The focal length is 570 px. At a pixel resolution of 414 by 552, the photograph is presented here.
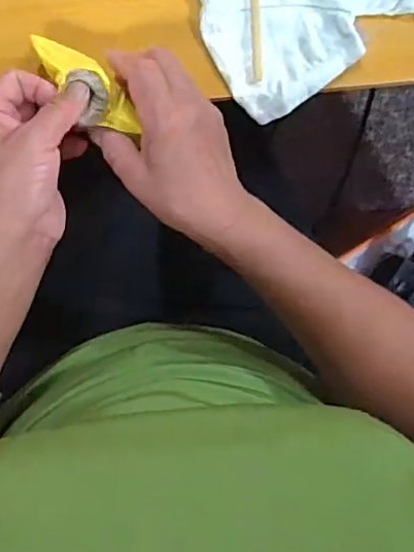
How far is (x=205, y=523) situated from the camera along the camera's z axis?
24.4 cm

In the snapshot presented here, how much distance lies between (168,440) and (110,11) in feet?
0.988

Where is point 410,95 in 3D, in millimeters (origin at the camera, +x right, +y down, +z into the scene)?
(341, -310, 970)

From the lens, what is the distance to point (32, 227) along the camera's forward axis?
326 millimetres

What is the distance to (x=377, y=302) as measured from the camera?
379 millimetres

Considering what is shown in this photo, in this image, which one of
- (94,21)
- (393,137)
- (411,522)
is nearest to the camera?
(411,522)

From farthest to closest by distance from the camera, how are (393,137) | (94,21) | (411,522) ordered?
(393,137), (94,21), (411,522)

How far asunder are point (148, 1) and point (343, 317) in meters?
0.264

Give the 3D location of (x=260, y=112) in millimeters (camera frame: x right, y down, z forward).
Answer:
(40, -127, 435)

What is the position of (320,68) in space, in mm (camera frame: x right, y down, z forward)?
(84, -157, 423)

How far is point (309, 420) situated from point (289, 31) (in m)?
0.279

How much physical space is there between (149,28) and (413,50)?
20.6 centimetres

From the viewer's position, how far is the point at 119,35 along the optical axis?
0.405 metres

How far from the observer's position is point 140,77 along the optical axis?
0.341 m

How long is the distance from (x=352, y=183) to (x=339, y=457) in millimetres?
774

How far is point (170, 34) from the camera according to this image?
0.411 meters

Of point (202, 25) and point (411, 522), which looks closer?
point (411, 522)

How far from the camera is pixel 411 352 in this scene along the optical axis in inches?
14.62

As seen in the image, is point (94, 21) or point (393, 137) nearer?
point (94, 21)

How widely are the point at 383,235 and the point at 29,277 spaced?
564 millimetres

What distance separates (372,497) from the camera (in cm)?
25.8

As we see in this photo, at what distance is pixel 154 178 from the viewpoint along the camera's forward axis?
0.348 metres

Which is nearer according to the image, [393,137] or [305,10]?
[305,10]
